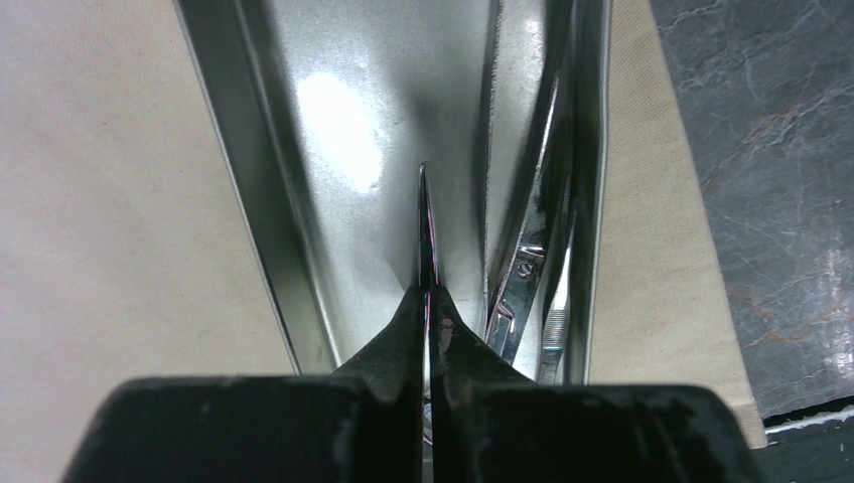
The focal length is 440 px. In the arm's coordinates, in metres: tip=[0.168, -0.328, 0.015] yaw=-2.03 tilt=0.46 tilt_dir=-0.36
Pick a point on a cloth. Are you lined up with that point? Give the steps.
Cloth: at (134, 299)
Where the gripper would land: (428, 293)
Offset right in the image ≈ -0.108 m
Offset up in the image ≈ -0.005 m
Image right, in the arm's axes = (cos(yaw), sin(yaw)) = (cos(-2.03), sin(-2.03)) = (-0.443, -0.896)
Image up, in the arm's axes = (-sin(yaw), cos(yaw)) = (0.896, -0.443)
Move = offset right · image right + offset up · image up = -0.108 · (-0.443, -0.896) + (-0.005) · (0.896, -0.443) = (0.043, 0.099) m
Target = tip + move = (0.168, -0.328) + (0.043, 0.099) = (0.211, -0.229) m
Length of the move = √(0.043² + 0.099²) = 0.108 m
Lined up (within 0.02 m)? 0.108 ≥ 0.02, so no
